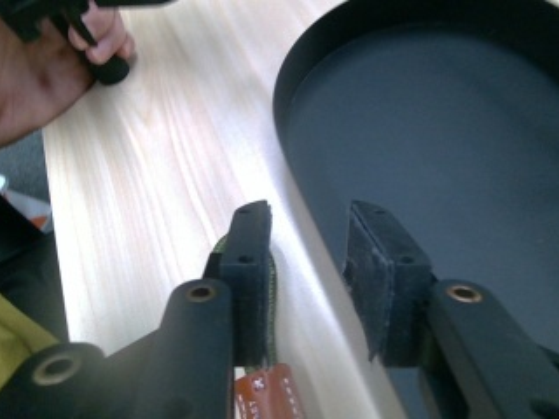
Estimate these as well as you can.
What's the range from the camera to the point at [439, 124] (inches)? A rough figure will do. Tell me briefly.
The point at [439, 124] sits 8 inches from the camera.
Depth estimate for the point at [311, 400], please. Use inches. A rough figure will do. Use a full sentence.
From where the picture was taken, the point at [311, 400] is about 6 inches away.
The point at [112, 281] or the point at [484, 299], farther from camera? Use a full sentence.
Out of the point at [112, 281] and the point at [484, 299], the one further from the camera is the point at [112, 281].
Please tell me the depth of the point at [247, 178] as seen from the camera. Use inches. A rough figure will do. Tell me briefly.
The camera depth at the point at [247, 178] is 8 inches.
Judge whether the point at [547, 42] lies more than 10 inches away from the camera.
no
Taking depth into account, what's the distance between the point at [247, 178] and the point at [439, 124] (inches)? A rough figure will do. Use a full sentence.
The actual distance between the point at [247, 178] and the point at [439, 124] is close to 4 inches.
